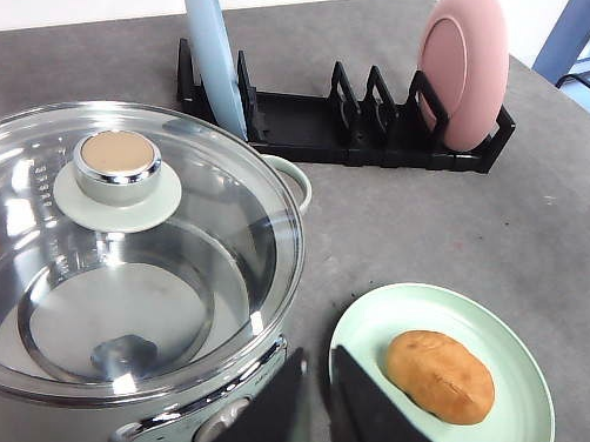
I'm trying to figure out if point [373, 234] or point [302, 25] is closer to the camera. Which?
Point [373, 234]
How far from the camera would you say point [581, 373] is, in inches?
About 20.3 in
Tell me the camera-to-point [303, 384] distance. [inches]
About 4.3 in
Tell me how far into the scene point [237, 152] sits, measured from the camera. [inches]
About 16.8 in
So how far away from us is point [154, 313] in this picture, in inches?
About 17.0 in
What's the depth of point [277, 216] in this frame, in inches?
About 15.6 in
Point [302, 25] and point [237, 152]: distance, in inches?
About 21.7 in
